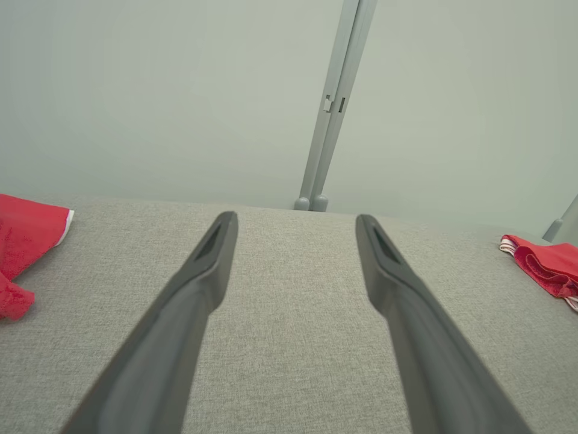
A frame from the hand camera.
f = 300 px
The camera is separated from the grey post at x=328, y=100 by 25 inches.
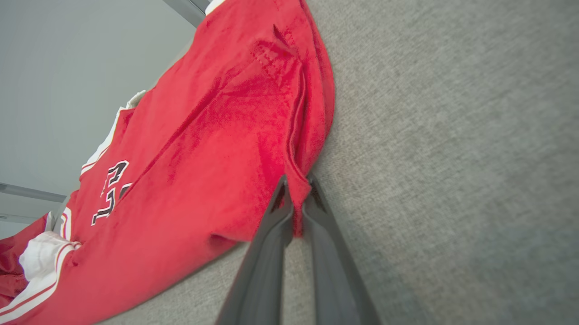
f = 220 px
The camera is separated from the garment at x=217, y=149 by 5 inches.
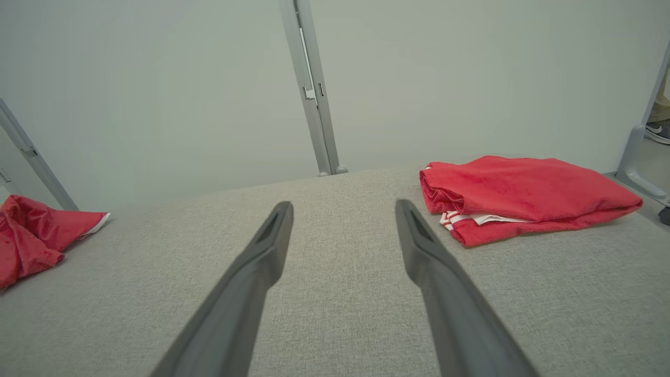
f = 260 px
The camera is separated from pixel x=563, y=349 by 7 inches.
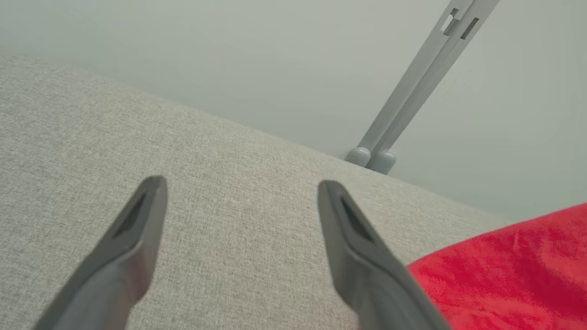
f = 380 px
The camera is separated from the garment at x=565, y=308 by 8 inches.
